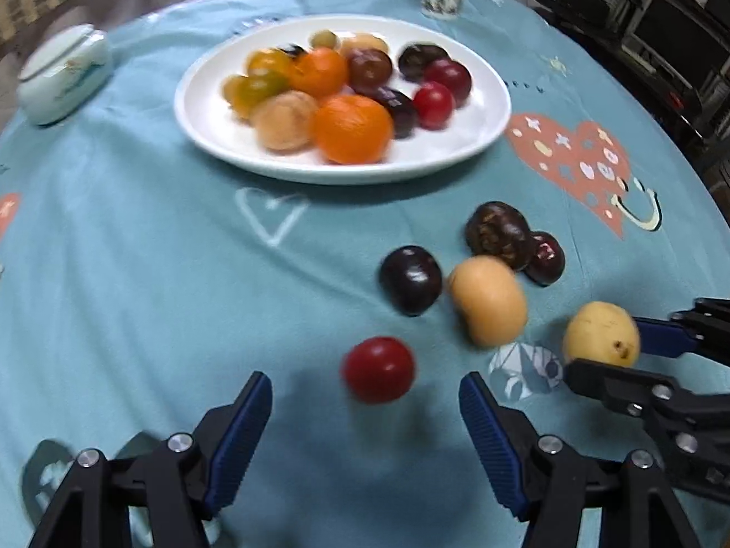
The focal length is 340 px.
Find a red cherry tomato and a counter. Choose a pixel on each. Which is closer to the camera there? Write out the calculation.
Red cherry tomato: at (379, 370), depth ~ 13.5 cm
Counter: at (116, 269), depth ~ 16.6 cm
Compare the depths: 13.5 < 16.6
Answer: red cherry tomato
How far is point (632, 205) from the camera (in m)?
0.226
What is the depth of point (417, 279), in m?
0.157
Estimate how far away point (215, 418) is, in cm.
8.7
